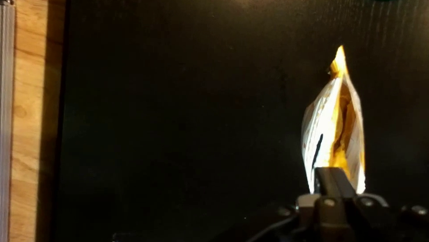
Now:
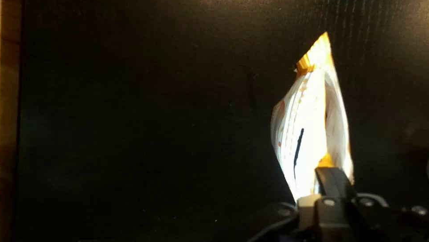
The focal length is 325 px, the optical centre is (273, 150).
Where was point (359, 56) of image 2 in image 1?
[392, 59]
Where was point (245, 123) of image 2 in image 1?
[276, 123]
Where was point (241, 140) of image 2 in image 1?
[272, 141]
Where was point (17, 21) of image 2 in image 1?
[61, 23]
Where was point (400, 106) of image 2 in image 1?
out of view
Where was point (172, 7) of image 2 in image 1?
[209, 10]
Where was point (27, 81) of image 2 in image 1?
[70, 81]
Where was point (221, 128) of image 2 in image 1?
[253, 129]
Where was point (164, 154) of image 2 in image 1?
[197, 153]
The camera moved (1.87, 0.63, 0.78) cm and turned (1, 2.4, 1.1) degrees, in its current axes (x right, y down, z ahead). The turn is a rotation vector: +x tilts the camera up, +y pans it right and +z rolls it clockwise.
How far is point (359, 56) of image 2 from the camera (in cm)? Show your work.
In image 1: (392, 59)
Lens distortion: small
Without the rotation = (392, 59) rotated by (-1, -2.4, -1.1) degrees = (375, 64)
Shift in x = 375 − 359 = 16 px
Pixels from centre = 375 − 273 = 102 px
Depth = (focal length × move right − pixels from centre × move ahead) / shift = (325 × 1.87 − 102 × 0.78) / 16 = (607.75 − 79.56) / 16 = 528.19 / 16 = 33.0 cm
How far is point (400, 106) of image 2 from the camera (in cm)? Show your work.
In image 1: out of view, so can't triangulate
Depth ≈ 34.8 cm
